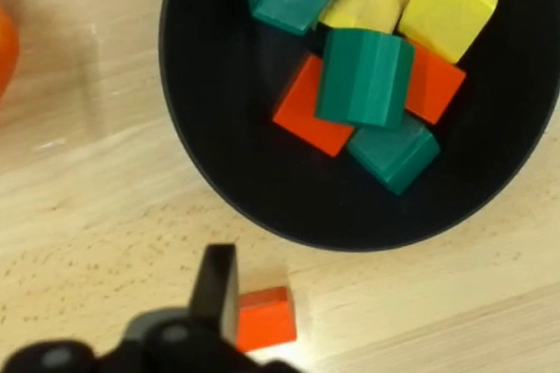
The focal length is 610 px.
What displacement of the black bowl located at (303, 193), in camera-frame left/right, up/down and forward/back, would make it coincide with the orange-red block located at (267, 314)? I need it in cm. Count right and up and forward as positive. [-2.1, -6.5, 3.7]
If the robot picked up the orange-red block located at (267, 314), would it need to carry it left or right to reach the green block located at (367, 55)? right
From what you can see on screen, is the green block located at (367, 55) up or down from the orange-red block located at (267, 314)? up
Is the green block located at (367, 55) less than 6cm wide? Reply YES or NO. YES.
